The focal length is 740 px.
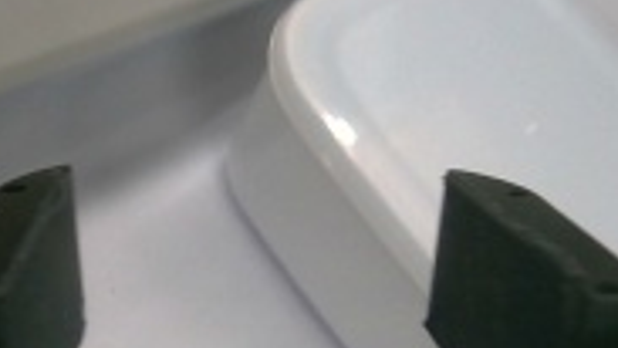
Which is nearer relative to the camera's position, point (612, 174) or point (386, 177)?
point (386, 177)

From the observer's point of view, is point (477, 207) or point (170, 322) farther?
point (170, 322)

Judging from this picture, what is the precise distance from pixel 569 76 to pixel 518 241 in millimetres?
145

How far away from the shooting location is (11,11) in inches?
8.63

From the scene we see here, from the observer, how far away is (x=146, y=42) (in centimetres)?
25.3

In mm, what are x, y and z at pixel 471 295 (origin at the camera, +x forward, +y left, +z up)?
(103, -22, -17)

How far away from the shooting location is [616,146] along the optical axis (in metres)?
0.217

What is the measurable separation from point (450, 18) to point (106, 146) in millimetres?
108

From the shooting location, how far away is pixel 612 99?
0.227 metres

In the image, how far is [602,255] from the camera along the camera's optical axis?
0.293 feet

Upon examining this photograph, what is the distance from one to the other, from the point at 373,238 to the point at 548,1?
4.12 inches

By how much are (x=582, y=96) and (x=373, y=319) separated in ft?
0.289

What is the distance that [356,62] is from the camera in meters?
0.192

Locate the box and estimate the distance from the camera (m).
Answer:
(491, 126), 0.201 m

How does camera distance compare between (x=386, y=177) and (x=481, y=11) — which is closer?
(x=386, y=177)

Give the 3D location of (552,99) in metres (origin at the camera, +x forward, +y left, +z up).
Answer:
(0.217, -0.066, 0.020)

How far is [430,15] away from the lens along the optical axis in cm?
21.5

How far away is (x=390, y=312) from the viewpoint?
19.2cm
